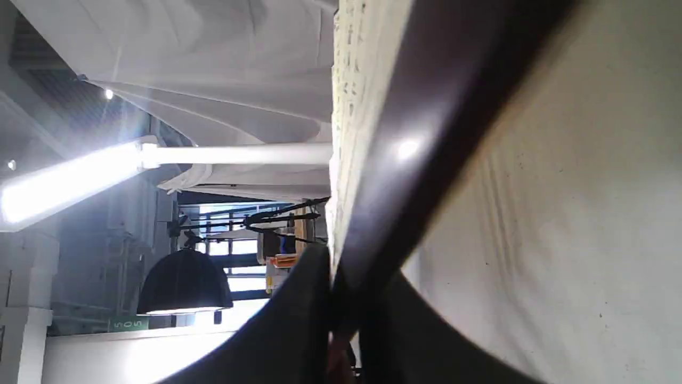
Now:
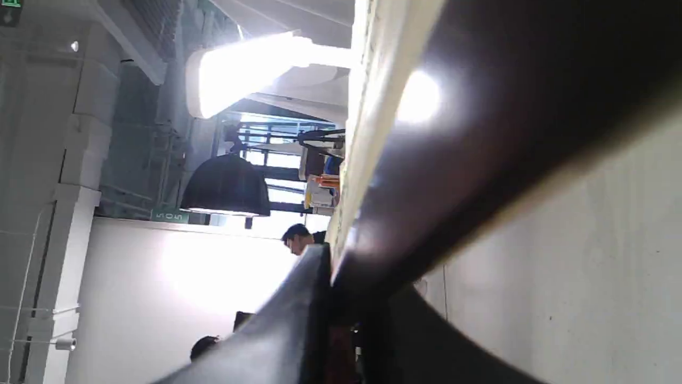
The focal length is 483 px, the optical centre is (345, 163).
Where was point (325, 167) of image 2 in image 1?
[281, 247]
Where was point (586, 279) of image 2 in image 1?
hidden
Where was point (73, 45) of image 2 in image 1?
[10, 164]
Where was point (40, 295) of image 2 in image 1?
out of view
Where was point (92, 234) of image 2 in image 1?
[46, 356]
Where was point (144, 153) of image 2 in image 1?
[97, 262]
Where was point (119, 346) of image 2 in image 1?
out of view
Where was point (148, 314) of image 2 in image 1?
out of view
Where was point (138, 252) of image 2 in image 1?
[97, 368]
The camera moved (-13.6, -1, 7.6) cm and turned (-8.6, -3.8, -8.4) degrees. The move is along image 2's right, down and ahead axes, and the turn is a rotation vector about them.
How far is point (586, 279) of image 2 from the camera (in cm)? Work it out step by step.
Match in image 1: hidden, so can't triangulate
Depth ≈ 48.4 cm
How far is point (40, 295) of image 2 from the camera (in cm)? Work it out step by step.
Match in image 1: out of view, so can't triangulate
Depth ≈ 381.2 cm
